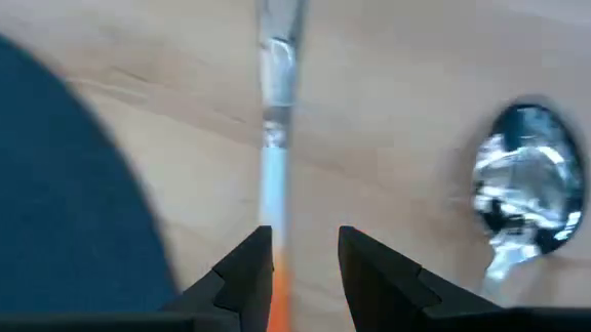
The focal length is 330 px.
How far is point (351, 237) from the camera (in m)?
0.095
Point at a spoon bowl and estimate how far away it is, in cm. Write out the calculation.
Location: (525, 190)
Edges: (514, 103), (541, 254)
Size in pixels = √((541 − 514)² + (254 − 103)²) = 153 px
Actual size ≈ 6.3 cm
Distance from the camera = focal length × actual size ÷ size in pixels = 330 × 6.3 ÷ 153 = 13.6 cm
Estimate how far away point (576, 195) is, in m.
0.131
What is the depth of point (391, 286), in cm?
6.8
